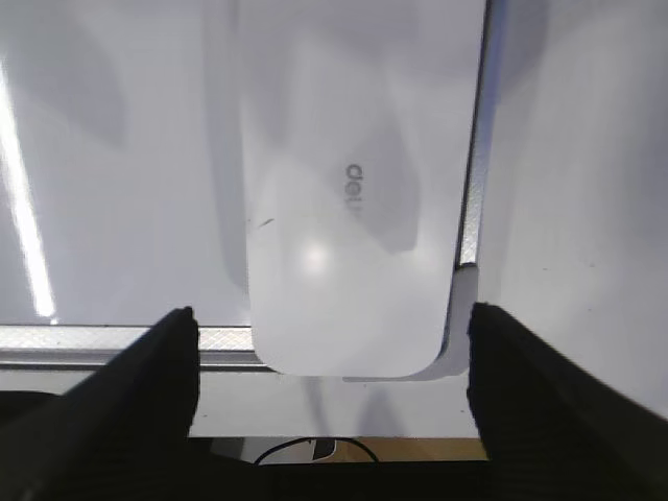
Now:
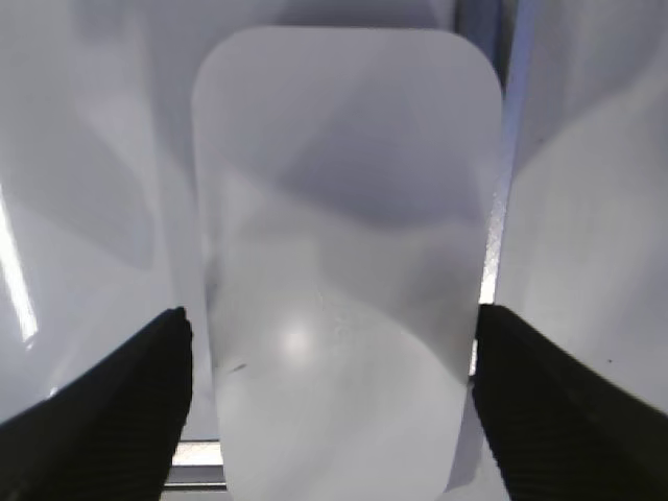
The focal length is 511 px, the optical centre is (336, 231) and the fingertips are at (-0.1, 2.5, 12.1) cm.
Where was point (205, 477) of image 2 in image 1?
[232, 359]
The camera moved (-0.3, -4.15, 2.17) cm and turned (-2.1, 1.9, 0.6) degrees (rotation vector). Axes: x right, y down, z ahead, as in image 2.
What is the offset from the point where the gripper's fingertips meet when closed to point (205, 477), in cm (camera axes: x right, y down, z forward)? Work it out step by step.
Match in image 1: (232, 359)
Lens distortion: small
With the camera's turn undone = (232, 359) rotated by (2.1, -1.9, -0.6) degrees = (216, 341)
Disparity in y = 341 - 477 = -136 px
Pixels from centre = 341 - 231 = 110 px
Depth = (focal length · move down - pixels from centre · move ahead) / disparity = (511 · (-4.15) - 110 · 2.17) / (-136) = (-2120.65 - 238.7) / (-136) = -2359.35 / (-136) = 17.3 cm
Right of the camera = (x - centre x) · depth / focal length = (205 - 336) · 17.3 / 511 = -4.4 cm
Down from the camera = (y - centre y) · depth / focal length = (477 - 231) · 17.3 / 511 = 8.3 cm
Offset = (right, down, depth) - fingertips = (-4.4, 8.3, 17.3) - (-0.1, 2.5, 12.1) = (-4.3, 5.8, 5.2) cm
Would the fingertips close on that exact spot? no
